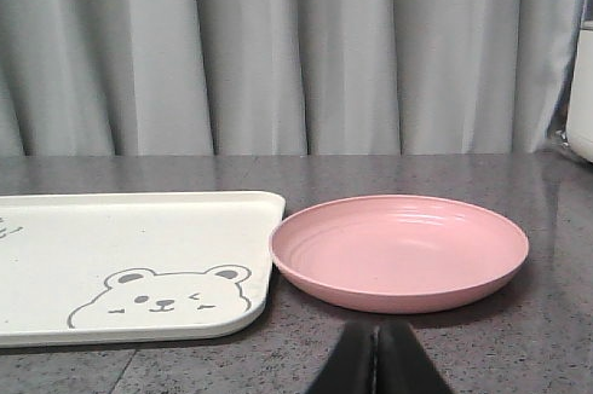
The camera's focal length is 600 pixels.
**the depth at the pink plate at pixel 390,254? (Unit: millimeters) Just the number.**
485

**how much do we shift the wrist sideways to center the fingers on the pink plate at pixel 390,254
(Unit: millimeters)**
right by 14

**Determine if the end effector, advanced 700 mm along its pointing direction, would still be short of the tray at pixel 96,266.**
Nope.

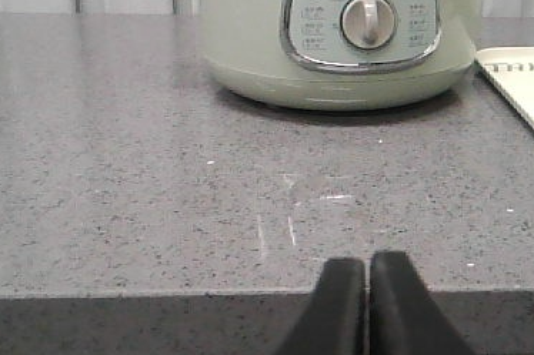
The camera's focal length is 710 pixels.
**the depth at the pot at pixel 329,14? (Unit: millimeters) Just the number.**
508

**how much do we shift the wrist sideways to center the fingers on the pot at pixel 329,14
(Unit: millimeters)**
left by 18

